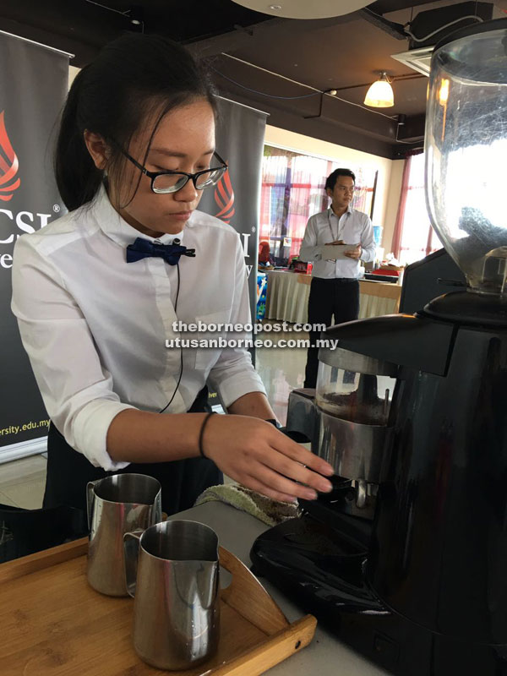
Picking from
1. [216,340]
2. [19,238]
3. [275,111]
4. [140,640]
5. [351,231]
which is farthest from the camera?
[275,111]

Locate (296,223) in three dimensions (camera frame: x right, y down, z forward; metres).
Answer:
(0.68, -1.83, 8.42)

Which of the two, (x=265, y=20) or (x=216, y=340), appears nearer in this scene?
(x=216, y=340)

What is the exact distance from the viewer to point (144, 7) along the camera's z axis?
4039 millimetres

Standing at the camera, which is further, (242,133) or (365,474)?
(242,133)

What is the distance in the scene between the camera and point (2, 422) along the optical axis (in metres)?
2.56

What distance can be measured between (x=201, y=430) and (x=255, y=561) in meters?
0.18

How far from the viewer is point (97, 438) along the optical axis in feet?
2.35

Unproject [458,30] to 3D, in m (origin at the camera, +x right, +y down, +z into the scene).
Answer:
(0.21, -0.32, 0.55)

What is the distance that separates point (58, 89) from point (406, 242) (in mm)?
7271

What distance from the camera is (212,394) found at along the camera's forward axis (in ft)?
11.2

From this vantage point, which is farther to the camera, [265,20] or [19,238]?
[265,20]

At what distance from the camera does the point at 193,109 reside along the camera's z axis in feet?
2.78

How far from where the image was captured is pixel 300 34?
4785mm

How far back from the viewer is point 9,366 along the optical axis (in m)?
2.57

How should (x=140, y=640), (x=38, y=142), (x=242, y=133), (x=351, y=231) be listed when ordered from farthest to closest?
(x=351, y=231) → (x=242, y=133) → (x=38, y=142) → (x=140, y=640)

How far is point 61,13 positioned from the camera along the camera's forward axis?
3961 millimetres

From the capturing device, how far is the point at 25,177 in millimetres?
2539

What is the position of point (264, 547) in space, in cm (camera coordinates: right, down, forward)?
(1, 26, 66)

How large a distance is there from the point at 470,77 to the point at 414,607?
60 centimetres

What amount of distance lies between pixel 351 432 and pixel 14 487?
2.18 metres

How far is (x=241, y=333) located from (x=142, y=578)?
738 millimetres

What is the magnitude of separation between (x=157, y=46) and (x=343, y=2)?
469mm
